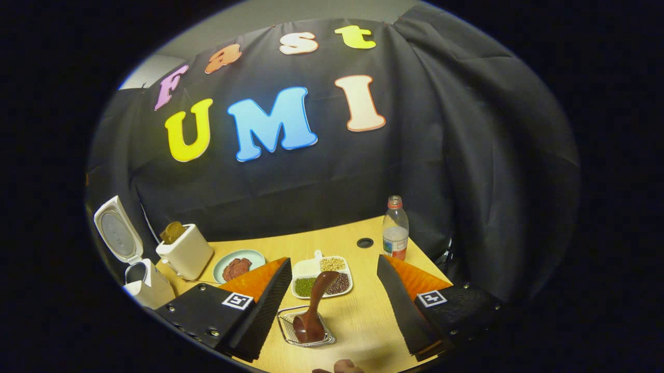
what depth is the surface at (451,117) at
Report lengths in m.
Maybe 0.475 m.
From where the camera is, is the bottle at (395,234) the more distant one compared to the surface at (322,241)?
No
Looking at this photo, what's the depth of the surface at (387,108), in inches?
Roughly 24.0 in.
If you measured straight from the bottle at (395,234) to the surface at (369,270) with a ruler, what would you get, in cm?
Best guess: 15.3 cm.
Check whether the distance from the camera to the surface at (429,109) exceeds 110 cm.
No
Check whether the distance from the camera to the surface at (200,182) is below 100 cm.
Yes
